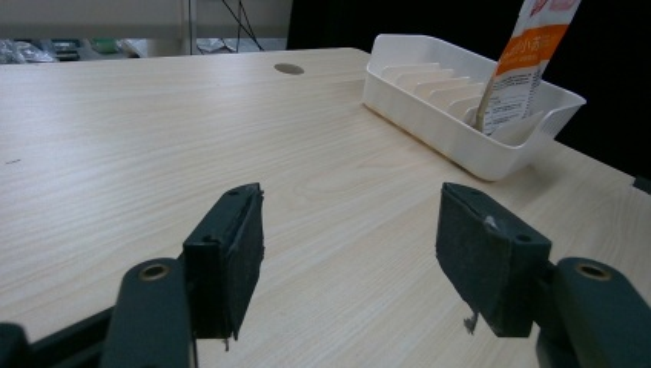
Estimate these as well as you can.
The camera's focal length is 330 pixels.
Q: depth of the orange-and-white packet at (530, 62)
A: 34.1 cm
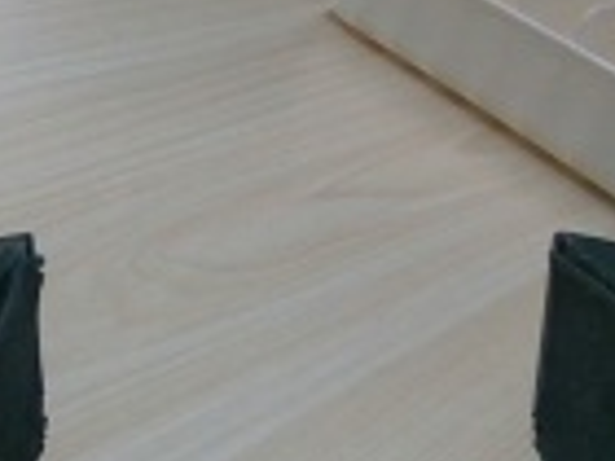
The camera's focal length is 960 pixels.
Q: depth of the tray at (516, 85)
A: 40.5 cm
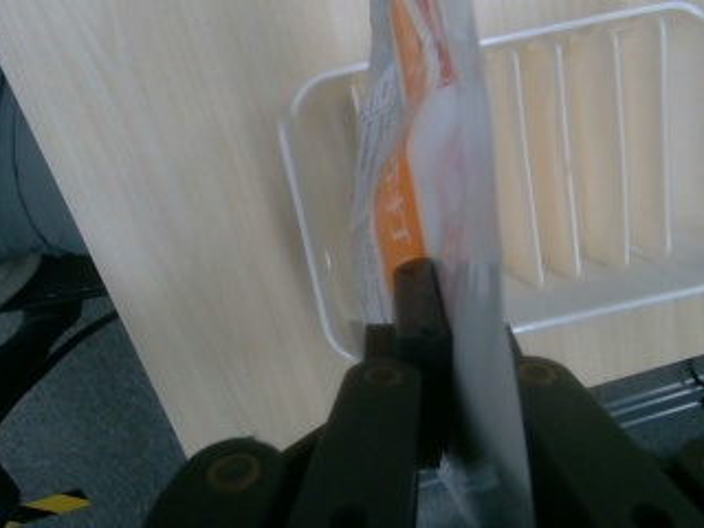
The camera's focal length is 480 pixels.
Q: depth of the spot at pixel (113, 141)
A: 30.2 cm
